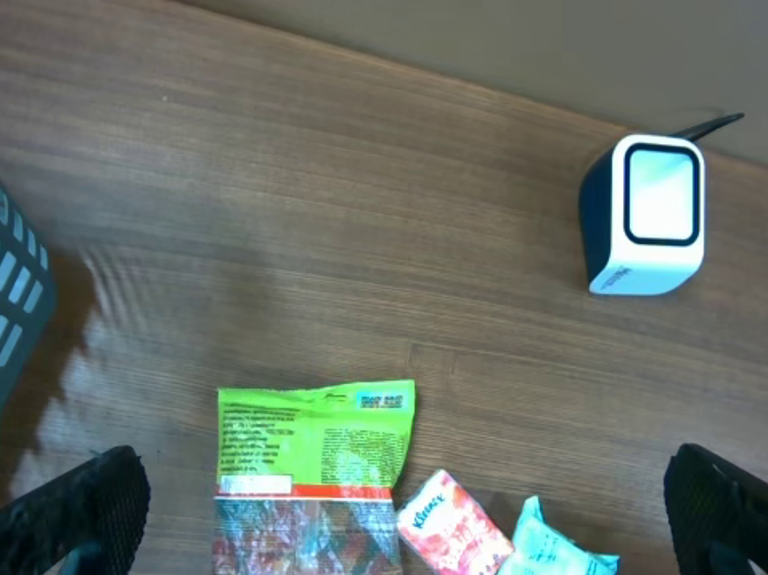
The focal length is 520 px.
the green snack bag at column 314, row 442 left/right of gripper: left
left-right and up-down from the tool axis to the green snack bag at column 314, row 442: left 6.6 cm, down 18.3 cm
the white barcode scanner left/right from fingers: right 19.2 cm
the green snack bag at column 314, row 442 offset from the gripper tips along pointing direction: 20.9 cm
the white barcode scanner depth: 42.9 cm
